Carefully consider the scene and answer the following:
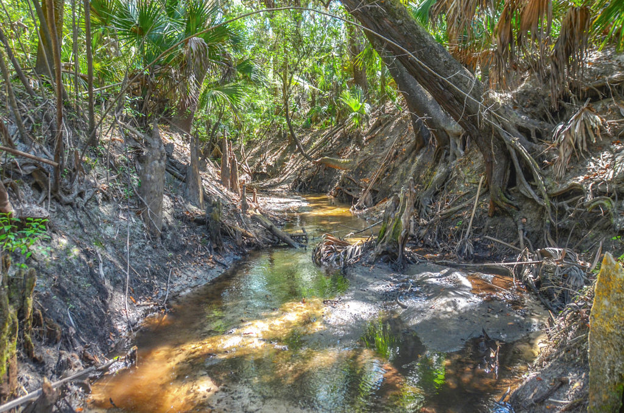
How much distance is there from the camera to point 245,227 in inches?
312

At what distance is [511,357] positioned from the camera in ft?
11.8

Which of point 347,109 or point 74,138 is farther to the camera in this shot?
point 347,109

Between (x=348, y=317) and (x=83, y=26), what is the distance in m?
6.56

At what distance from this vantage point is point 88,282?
13.4ft

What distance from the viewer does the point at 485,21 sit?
487cm

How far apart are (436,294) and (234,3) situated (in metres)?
12.1

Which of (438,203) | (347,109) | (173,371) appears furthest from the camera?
(347,109)

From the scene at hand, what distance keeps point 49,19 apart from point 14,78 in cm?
225

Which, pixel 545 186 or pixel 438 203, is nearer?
pixel 545 186

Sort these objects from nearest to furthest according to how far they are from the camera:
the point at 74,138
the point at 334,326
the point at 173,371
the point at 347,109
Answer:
the point at 173,371, the point at 334,326, the point at 74,138, the point at 347,109

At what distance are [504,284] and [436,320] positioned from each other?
4.84 feet

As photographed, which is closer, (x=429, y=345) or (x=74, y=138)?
(x=429, y=345)

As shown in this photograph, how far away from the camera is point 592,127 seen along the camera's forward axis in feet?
18.8

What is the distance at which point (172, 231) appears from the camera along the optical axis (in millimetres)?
6180

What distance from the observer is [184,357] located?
149 inches

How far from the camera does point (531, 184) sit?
21.1ft

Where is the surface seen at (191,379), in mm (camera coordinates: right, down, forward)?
(-1076, 1542, 3412)

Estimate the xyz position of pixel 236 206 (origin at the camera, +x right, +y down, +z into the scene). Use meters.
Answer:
(-1.67, -0.01, 8.46)

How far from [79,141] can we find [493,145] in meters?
6.57

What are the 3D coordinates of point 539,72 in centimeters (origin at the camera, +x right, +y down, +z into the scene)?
(340, -200, 573)

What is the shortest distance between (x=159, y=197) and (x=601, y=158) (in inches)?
263

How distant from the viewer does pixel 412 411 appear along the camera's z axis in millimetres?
2924
